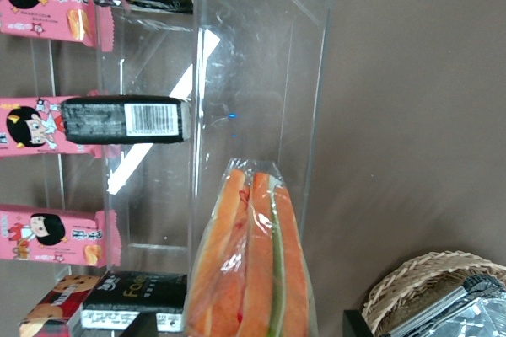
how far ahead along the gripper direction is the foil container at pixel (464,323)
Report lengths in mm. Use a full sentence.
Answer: The foil container at pixel (464,323) lies ahead of the gripper tips, along the gripper axis, by 192 mm.
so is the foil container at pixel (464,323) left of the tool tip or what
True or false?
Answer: false
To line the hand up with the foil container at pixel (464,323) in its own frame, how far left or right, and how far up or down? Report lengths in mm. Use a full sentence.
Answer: To line the gripper up with the foil container at pixel (464,323) in its own frame, it should move 220 mm to the right and 107 mm down.
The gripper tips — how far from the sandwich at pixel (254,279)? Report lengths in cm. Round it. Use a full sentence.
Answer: The distance from the fingertips to the sandwich at pixel (254,279) is 2 cm.
